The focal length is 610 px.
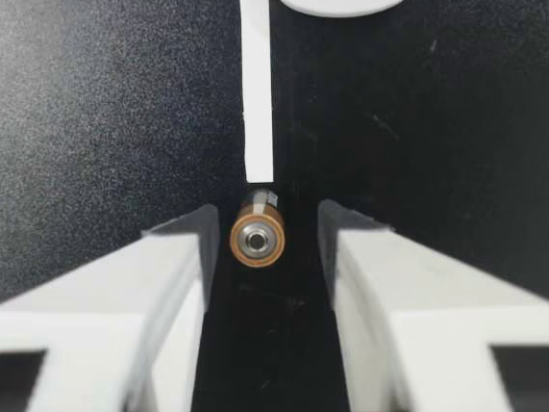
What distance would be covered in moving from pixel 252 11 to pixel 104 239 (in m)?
0.087

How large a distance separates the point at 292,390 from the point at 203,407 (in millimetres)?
32

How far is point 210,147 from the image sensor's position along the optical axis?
0.197 m

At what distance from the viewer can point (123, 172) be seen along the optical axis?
198mm

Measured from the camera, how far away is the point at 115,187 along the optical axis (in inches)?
7.83

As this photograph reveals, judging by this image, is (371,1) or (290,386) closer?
(371,1)

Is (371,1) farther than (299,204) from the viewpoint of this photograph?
No

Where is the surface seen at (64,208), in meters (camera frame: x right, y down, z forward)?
(-0.069, 0.001, 0.200)

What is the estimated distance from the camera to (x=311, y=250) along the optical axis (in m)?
0.202

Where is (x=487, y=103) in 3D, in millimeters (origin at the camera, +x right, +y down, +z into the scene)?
(67, -32, 195)

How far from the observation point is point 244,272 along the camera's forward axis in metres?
0.204

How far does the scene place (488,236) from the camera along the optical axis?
202mm

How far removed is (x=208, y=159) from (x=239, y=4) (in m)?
0.049

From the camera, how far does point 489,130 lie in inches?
7.74

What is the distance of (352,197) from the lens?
20.0 centimetres

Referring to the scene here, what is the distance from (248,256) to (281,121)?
5.6cm

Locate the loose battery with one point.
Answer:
(258,237)
